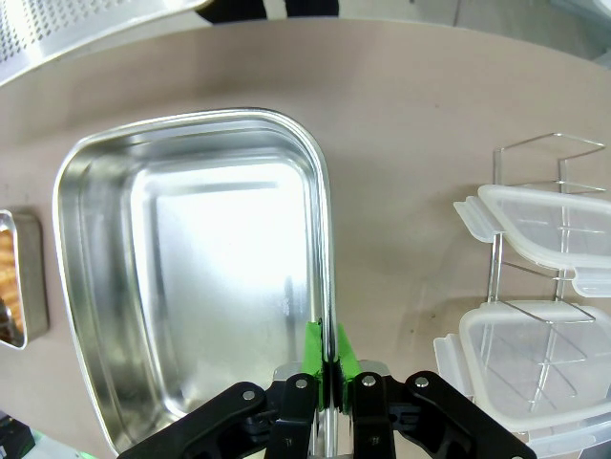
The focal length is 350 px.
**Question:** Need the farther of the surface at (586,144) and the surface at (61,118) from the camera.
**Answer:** surface at (61,118)

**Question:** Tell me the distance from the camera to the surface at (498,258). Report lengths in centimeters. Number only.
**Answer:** 31.0

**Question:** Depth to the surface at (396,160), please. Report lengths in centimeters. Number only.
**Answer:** 31.7

